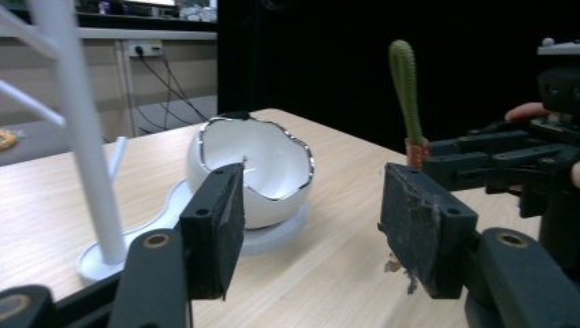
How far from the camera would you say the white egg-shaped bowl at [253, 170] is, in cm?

The white egg-shaped bowl at [253, 170] is at a depth of 36.7 centimeters.

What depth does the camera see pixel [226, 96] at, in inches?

The estimated depth of pixel [226, 96] from the camera is 57.6 inches.

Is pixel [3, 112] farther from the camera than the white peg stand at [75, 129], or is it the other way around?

When pixel [3, 112] and the white peg stand at [75, 129] are compared by camera distance, the farther is pixel [3, 112].

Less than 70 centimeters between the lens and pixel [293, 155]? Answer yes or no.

yes

